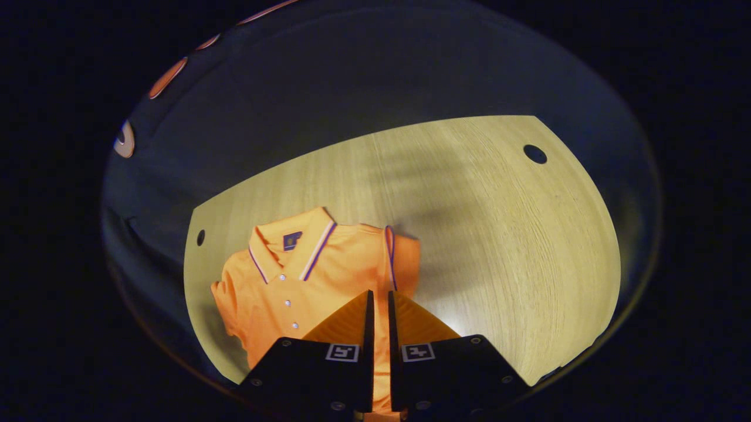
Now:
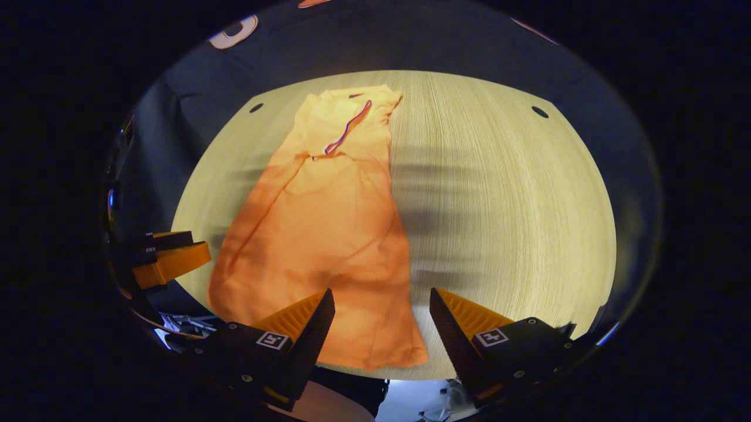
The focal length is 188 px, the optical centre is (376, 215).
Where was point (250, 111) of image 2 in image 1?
[197, 240]
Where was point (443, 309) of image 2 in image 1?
on the gripper
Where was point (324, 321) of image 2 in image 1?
on the gripper
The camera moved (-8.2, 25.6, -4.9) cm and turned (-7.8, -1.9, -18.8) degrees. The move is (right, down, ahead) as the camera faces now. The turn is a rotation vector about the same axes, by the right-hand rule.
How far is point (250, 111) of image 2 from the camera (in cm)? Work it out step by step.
In image 1: (197, 240)
Lens distortion: too large to triangulate
Depth ≈ 43.0 cm
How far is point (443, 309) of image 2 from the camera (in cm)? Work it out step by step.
In image 1: it moves with the camera, so can't triangulate
Depth ≈ 10.9 cm
